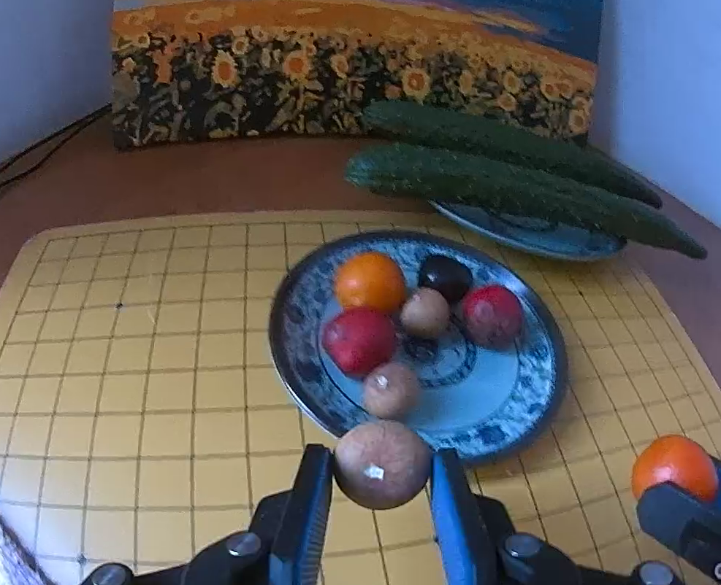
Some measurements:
[request] From this vantage point, how far off is pixel (341, 359), in millimetres?
[reply] 185 millimeters.
[request] From this vantage point, how far off is pixel (666, 37), in millimetres?
[reply] 383 millimeters.
[request] From this vantage point, how far off is pixel (247, 35), in millimetres?
[reply] 338 millimeters.
[request] From this vantage point, how far off is pixel (433, 12), in millimetres?
[reply] 362 millimeters.
